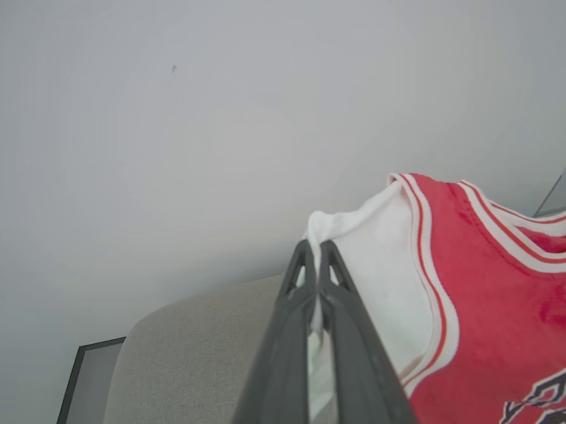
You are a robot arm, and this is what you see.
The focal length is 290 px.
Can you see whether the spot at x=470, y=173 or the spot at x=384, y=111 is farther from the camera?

the spot at x=470, y=173

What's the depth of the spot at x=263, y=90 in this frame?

397mm

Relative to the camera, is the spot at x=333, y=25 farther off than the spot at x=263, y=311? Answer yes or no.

no

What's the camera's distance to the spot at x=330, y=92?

405mm

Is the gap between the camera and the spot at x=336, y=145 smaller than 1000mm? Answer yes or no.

yes

